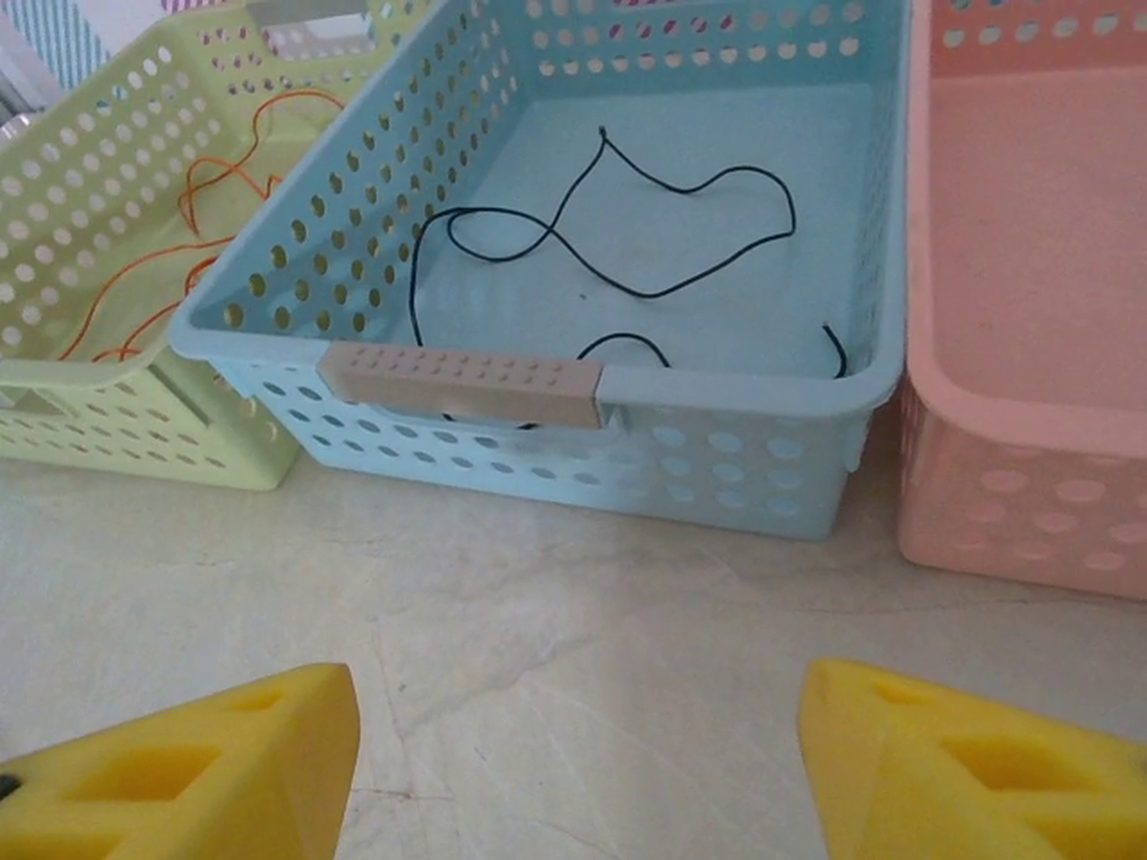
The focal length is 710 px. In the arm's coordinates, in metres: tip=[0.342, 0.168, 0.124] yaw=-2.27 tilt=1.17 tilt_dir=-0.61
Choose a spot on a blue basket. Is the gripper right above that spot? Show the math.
Blue basket: pixel (742, 438)
Spot straight below the gripper: (668, 850)
Offset right in the image ≈ 0.032 m
Offset up in the image ≈ 0.075 m
Image right, in the arm's axes = (cos(yaw), sin(yaw)) = (cos(-2.27), sin(-2.27)) = (-0.644, -0.765)
Image up, in the arm's axes = (-sin(yaw), cos(yaw)) = (0.765, -0.644)
Move = offset right × image right + offset up × image up = 0.032 × (-0.644, -0.765) + 0.075 × (0.765, -0.644) = (0.037, -0.073) m
New position = tip + move = (0.342, 0.168) + (0.037, -0.073) = (0.379, 0.095) m
Distance to move = √(0.037² + (-0.073)²) = 0.082 m
Lined up (within 0.02 m)? 0.082 ≥ 0.02, so no
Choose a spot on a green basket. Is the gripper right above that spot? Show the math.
Green basket: pixel (94, 187)
Spot straight below the gripper: (668, 850)
Offset right in the image ≈ -0.285 m
Offset up in the image ≈ 0.327 m
Image right, in the arm's axes = (cos(yaw), sin(yaw)) = (cos(-2.27), sin(-2.27)) = (-0.644, -0.765)
Image up, in the arm's axes = (-sin(yaw), cos(yaw)) = (0.765, -0.644)
Move = offset right × image right + offset up × image up = -0.285 × (-0.644, -0.765) + 0.327 × (0.765, -0.644) = (0.434, 0.007) m
New position = tip + move = (0.342, 0.168) + (0.434, 0.007) = (0.776, 0.175) m
Distance to move = √(0.434² + 0.007²) = 0.434 m
Lined up (within 0.02 m)? 0.434 ≥ 0.02, so no
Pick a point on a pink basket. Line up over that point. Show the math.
Pink basket: pixel (1036, 353)
Spot straight below the gripper: (668, 850)
Offset right in the image ≈ 0.139 m
Offset up in the image ≈ 0.139 m
Image right, in the arm's axes = (cos(yaw), sin(yaw)) = (cos(-2.27), sin(-2.27)) = (-0.644, -0.765)
Image up, in the arm's axes = (-sin(yaw), cos(yaw)) = (0.765, -0.644)
Move = offset right × image right + offset up × image up = 0.139 × (-0.644, -0.765) + 0.139 × (0.765, -0.644) = (0.017, -0.196) m
New position = tip + move = (0.342, 0.168) + (0.017, -0.196) = (0.359, -0.028) m
Distance to move = √(0.017² + (-0.196)²) = 0.197 m
Lined up to begin with (within 0.02 m)? 0.197 ≥ 0.02, so no
